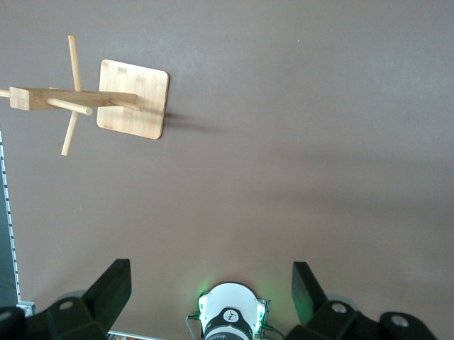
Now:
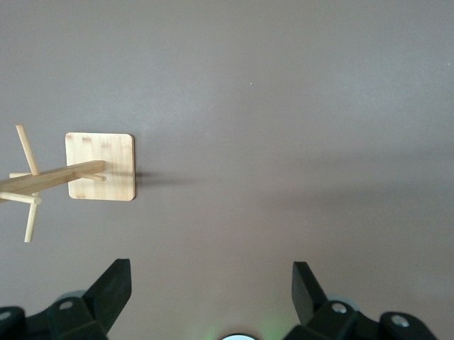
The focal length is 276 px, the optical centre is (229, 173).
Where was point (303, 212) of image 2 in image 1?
[321, 181]
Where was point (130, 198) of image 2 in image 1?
[156, 137]
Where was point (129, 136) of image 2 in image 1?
[165, 74]
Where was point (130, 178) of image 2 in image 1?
[160, 116]
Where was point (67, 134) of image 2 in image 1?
[104, 61]
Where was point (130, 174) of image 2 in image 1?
[160, 113]
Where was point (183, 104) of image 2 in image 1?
[225, 50]
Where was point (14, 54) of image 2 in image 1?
out of view
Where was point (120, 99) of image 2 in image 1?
[162, 34]
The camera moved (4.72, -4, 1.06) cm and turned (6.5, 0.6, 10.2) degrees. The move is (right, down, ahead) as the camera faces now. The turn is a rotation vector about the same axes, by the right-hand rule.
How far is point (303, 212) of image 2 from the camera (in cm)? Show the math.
Same point in image 1: (321, 181)
Lens distortion: small
Without the rotation = (321, 181) rotated by (-6.5, -0.6, -10.2) degrees = (321, 196)
Disparity in x = 321 - 303 = 18 px
Pixels from centre = 321 - 229 = 92 px
Depth = (focal length × move right - pixels from centre × move ahead) / disparity = (276 × 4.72 - 92 × 1.06) / 18 = (1302.72 - 97.52) / 18 = 1205.2 / 18 = 67.0 cm
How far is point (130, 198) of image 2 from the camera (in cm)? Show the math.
Same point in image 1: (156, 137)
Lens distortion: small
Without the rotation = (156, 137) rotated by (-6.5, -0.6, -10.2) degrees = (151, 182)
Disparity in x = 151 - 130 = 21 px
Pixels from centre = 151 - 229 = -78 px
Depth = (focal length × move right - pixels from centre × move ahead) / disparity = (276 × 4.72 - (-78) × 1.06) / 21 = (1302.72 - (-82.68)) / 21 = 1385.4 / 21 = 66.0 cm
